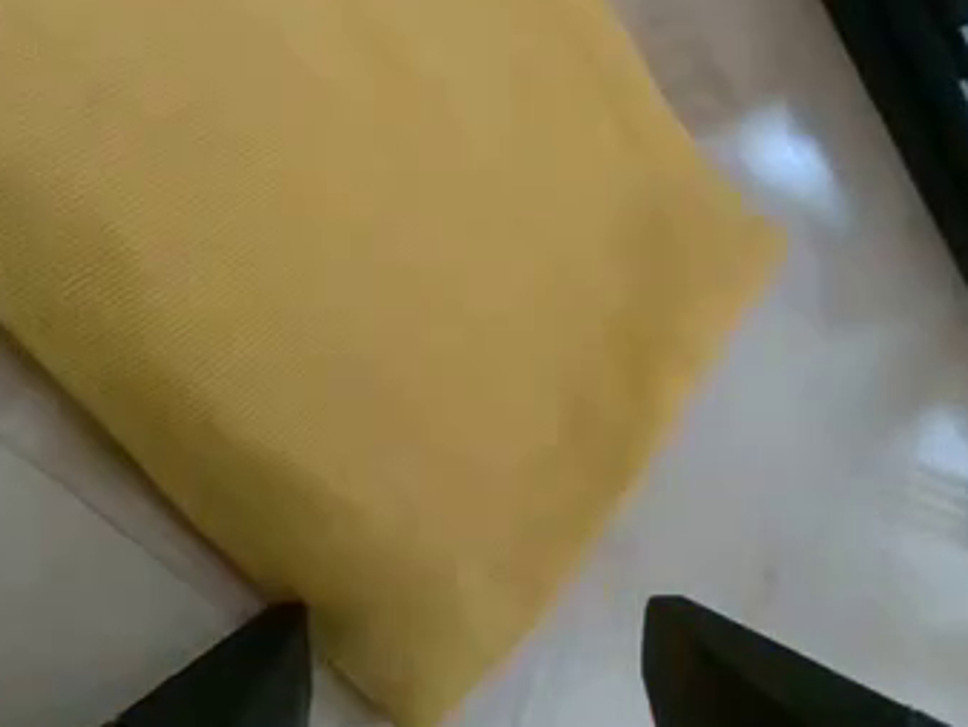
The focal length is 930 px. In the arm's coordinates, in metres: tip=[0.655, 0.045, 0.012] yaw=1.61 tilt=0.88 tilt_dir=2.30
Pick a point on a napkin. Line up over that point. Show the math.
Napkin: pixel (317, 285)
Spot straight below the gripper: (364, 629)
Error right in the image ≈ -0.010 m
Error up in the image ≈ 0.044 m
Image right, in the arm's axes = (cos(yaw), sin(yaw)) = (cos(1.61), sin(1.61)) = (-0.039, 0.999)
Image up, in the arm's axes = (-sin(yaw), cos(yaw)) = (-0.999, -0.039)
Move = error right × image right + error up × image up = -0.010 × (-0.039, 0.999) + 0.044 × (-0.999, -0.039) = (-0.044, -0.012) m
Goal = tip + move = (0.655, 0.045) + (-0.044, -0.012) = (0.611, 0.033) m
Length of the move = √((-0.044)² + (-0.012)²) = 0.046 m
Lined up to begin with (within 0.02 m)? 0.046 ≥ 0.02, so no
